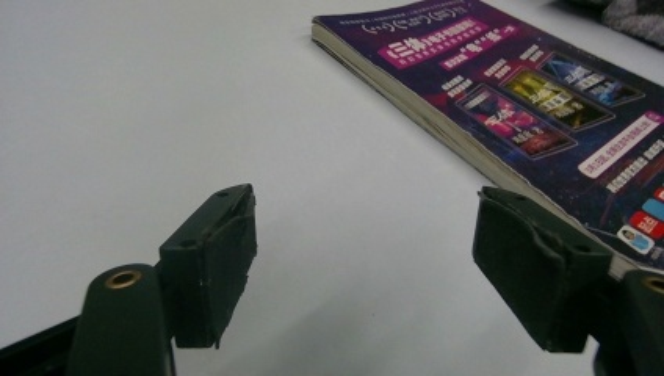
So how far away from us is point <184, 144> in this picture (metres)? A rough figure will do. Depth: 0.18 m.
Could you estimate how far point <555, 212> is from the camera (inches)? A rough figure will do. Point <555, 212> sits about 6 in away.
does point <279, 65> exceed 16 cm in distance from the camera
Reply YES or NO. YES
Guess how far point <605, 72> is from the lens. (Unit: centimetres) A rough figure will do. Around 26 cm.
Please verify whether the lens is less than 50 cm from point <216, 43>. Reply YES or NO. YES
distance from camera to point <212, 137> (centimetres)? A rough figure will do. Approximately 19 cm.
